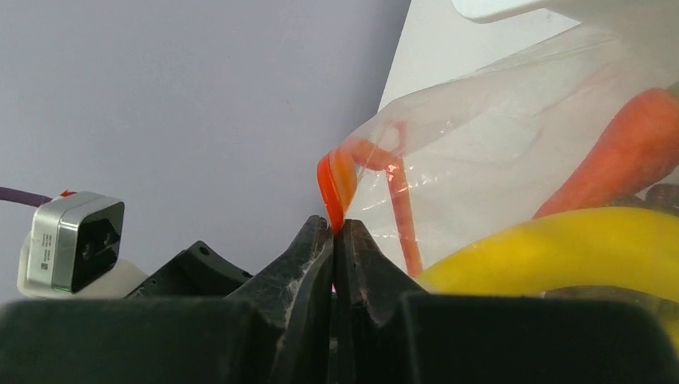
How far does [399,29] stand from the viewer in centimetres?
65.8

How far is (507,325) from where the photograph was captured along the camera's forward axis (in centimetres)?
3.3

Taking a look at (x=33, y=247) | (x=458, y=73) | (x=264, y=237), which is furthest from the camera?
(x=264, y=237)

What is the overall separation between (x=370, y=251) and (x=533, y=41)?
1.219 feet

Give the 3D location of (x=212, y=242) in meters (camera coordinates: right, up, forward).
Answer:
(-0.189, -0.074, 0.646)

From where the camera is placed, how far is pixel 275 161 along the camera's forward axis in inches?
25.45

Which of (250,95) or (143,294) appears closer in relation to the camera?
(143,294)

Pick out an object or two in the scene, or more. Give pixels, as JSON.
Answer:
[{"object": "zipper", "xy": [337, 180]}]

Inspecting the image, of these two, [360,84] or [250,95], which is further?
[360,84]

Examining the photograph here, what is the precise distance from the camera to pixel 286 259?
0.334ft

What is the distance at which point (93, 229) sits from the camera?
8.83 inches

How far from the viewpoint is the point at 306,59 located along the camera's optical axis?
24.37 inches

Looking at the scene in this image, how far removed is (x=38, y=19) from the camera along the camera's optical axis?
0.485 meters

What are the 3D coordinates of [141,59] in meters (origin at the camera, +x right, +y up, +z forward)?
(-0.250, 0.168, 0.538)

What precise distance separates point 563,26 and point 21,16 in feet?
1.875

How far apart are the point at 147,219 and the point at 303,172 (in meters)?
0.232

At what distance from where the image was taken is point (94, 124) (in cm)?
54.1

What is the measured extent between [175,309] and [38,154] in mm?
613
